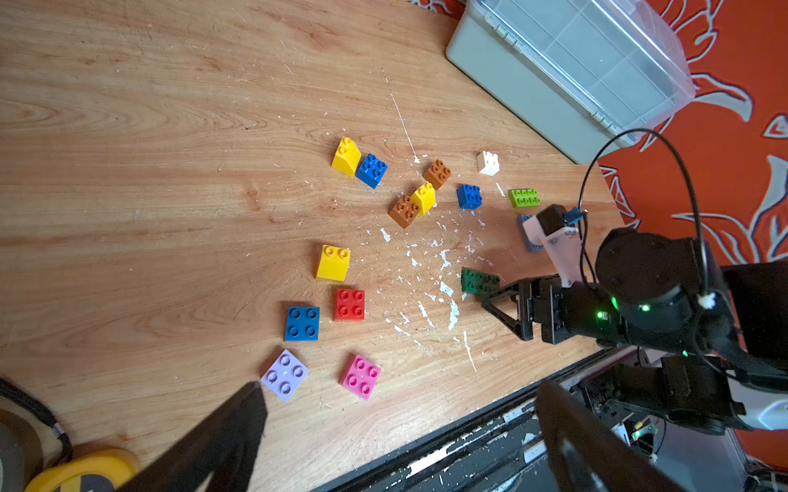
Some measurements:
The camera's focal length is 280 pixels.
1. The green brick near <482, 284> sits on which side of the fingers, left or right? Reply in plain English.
Right, no doubt.
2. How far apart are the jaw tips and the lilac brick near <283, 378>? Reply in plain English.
Something like 20.9 cm.
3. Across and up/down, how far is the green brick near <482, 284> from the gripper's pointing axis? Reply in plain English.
You'd move 12.6 cm right and 15.4 cm down.
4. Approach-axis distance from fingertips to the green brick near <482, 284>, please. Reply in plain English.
27.4 cm more.
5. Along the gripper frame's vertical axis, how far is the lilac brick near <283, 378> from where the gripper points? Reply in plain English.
Move 13.9 cm down.
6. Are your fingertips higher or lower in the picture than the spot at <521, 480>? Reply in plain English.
The fingertips are higher in the picture.
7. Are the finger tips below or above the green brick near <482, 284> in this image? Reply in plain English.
In the image, the finger tips are below the green brick near <482, 284>.
